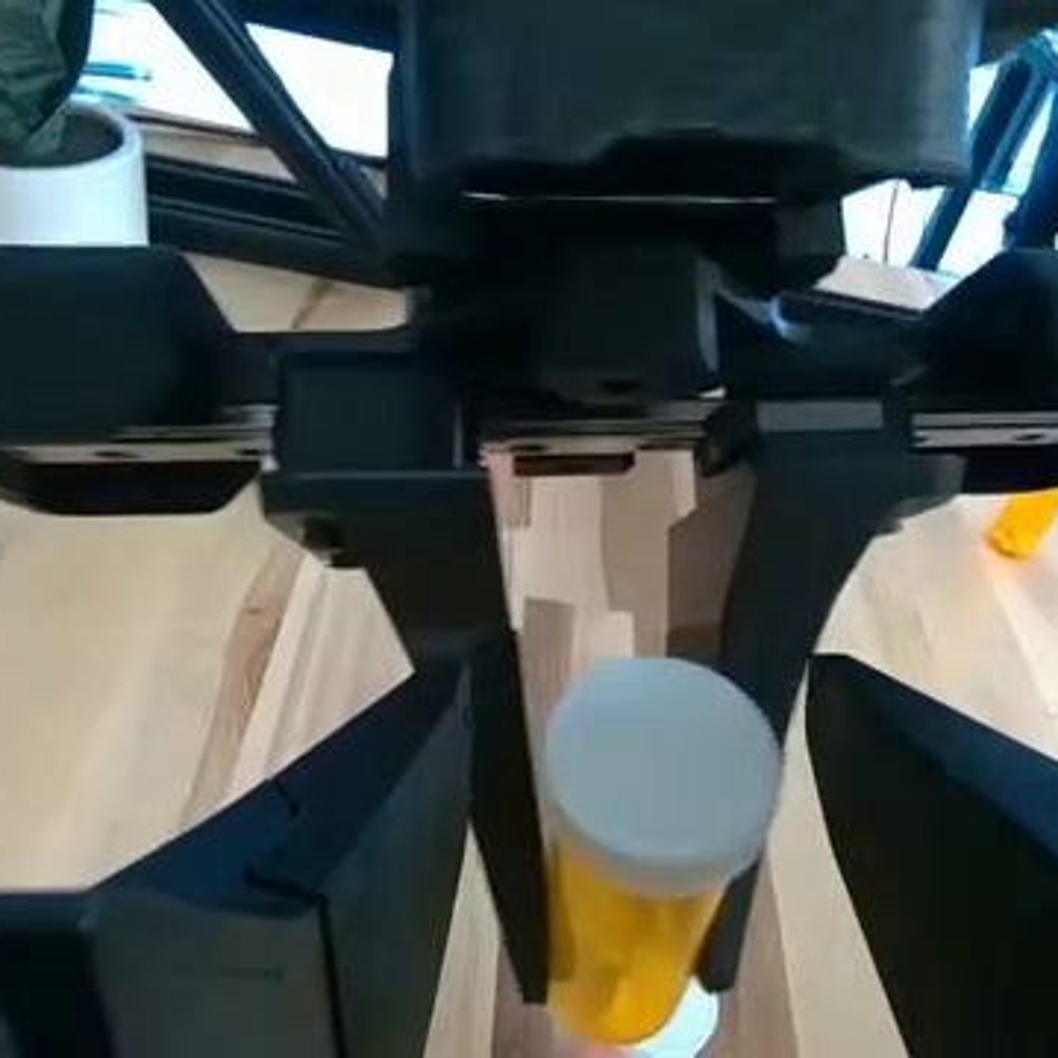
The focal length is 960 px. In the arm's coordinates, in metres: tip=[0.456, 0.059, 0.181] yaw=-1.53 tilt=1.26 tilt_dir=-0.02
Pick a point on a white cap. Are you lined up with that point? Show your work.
White cap: at (653, 759)
Where the gripper would land if it went straight down: (648, 717)
Error right in the picture ≈ 0.001 m
Error up in the picture ≈ -0.005 m
Picture right, in the arm's axes = (cos(yaw), sin(yaw)) = (cos(-1.53), sin(-1.53)) = (0.041, -0.999)
Picture up, in the arm's axes = (-sin(yaw), cos(yaw)) = (0.999, 0.041)
Move = error right × picture right + error up × picture up = 0.001 × (0.041, -0.999) + (-0.005) × (0.999, 0.041) = (-0.005, -0.001) m
Goal = tip + move = (0.456, 0.059) + (-0.005, -0.001) = (0.451, 0.058) m
Length of the move = √((-0.005)² + (-0.001)²) = 0.005 m
Lined up (within 0.02 m)? 0.005 < 0.02, so yes
